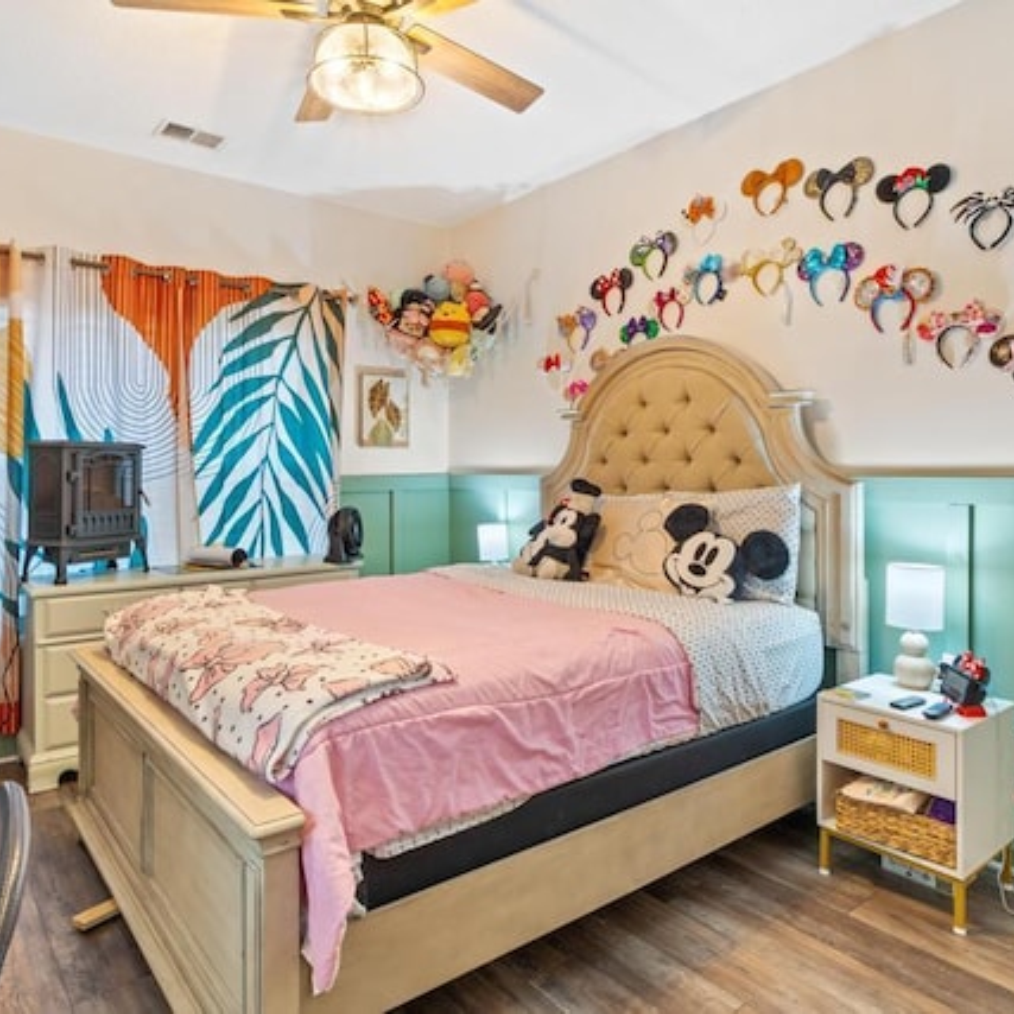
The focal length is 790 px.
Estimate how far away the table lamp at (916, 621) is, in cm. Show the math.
Edges: (915, 562), (915, 690)
Real size ≈ 38.6 cm
Apparent size = 690 - 562 = 128 px
Distance from the camera = focal length * real size / apparent size = 790 * 38.6 / 128 = 238.2 cm
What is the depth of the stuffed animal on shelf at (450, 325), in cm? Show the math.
Edges: (449, 301), (449, 350)
Real size ≈ 25.8 cm
Apparent size = 350 - 301 = 49 px
Distance from the camera = focal length * real size / apparent size = 790 * 25.8 / 49 = 416.0 cm
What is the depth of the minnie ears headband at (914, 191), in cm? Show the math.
Edges: (875, 185), (950, 185)
Real size ≈ 24.8 cm
Apparent size = 950 - 875 = 75 px
Distance from the camera = focal length * real size / apparent size = 790 * 24.8 / 75 = 261.2 cm
